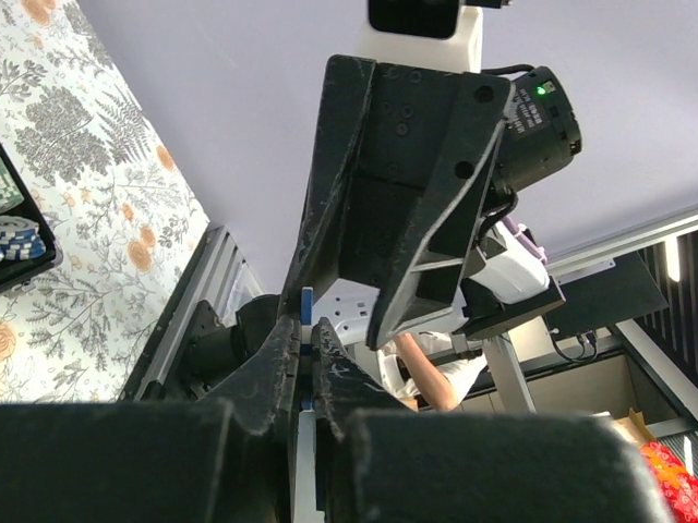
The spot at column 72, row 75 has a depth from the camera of 0.53 metres.
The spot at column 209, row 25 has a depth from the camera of 0.65 metres.
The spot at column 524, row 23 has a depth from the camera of 0.65 metres.
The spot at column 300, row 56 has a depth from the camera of 0.68 metres.
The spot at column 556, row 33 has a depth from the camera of 0.66 metres.
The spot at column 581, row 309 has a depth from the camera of 0.93 metres.
